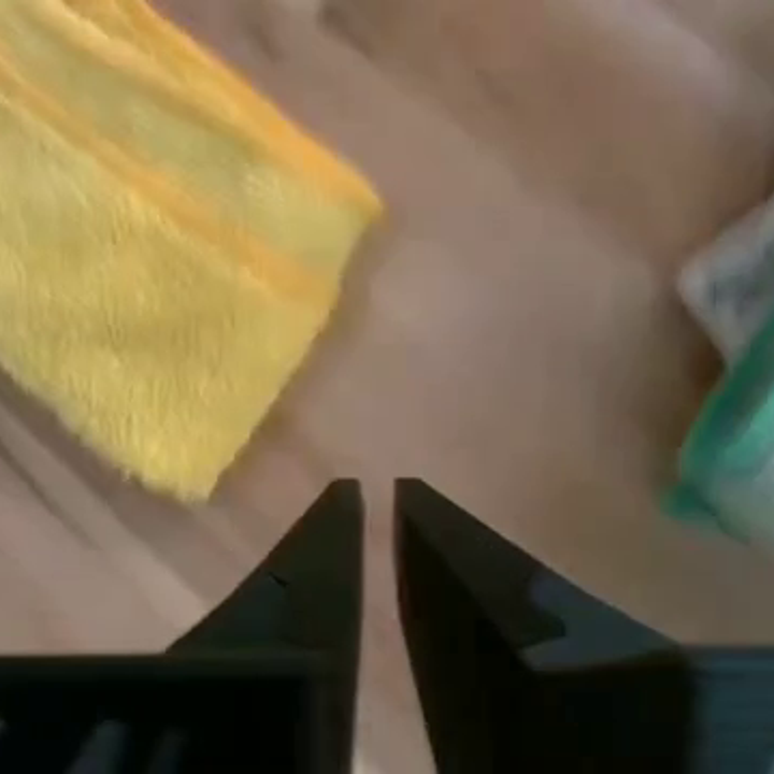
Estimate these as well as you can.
(1) Looking down the gripper's axis, how far ahead of the tips is the towel located at (54, 246), in centimetres? Number only.
Solution: 8.7
(2) In the wrist camera's image, what's the vertical gap between the towel located at (54, 246) and the gripper's pointing direction, in centimetres? Number only. Use signs: + is up.
Solution: 2.7
(3) Is the towel located at (54, 246) sitting left or right of the fingertips?
Solution: left
